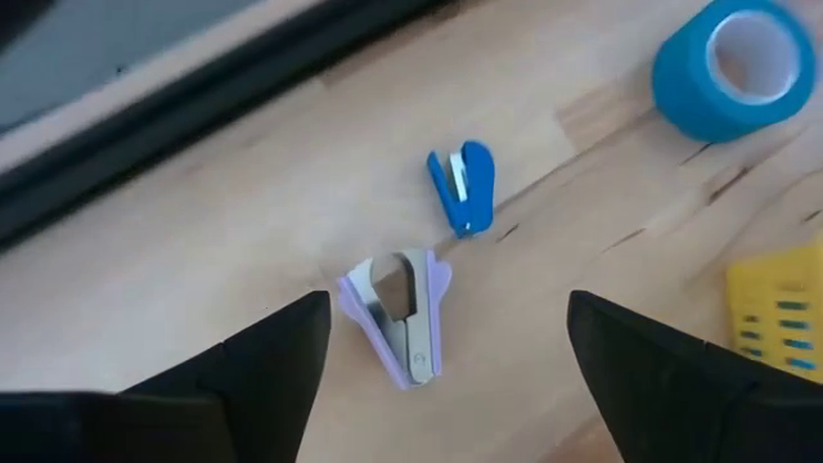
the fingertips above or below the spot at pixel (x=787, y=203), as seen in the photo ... Below.
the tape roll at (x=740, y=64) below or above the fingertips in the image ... Above.
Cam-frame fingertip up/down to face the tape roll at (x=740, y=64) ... Up.
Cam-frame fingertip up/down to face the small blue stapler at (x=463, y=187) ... Up.
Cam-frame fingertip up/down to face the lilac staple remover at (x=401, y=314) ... Down.
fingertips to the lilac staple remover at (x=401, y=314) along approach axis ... 6.2 centimeters.
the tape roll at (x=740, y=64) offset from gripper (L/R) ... Right 14.6 centimeters.
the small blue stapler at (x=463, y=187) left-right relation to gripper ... Right.
